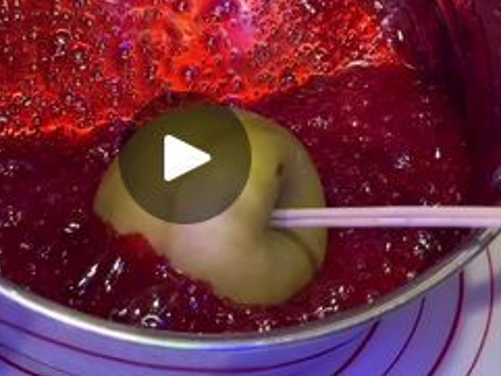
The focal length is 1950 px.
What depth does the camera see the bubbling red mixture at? Approximately 0.710 m.
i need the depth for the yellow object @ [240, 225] Approximately 0.596 m.
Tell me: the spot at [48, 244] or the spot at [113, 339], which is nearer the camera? The spot at [113, 339].
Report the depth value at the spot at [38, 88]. Approximately 0.693 m.
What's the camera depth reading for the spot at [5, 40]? Approximately 0.704 m.
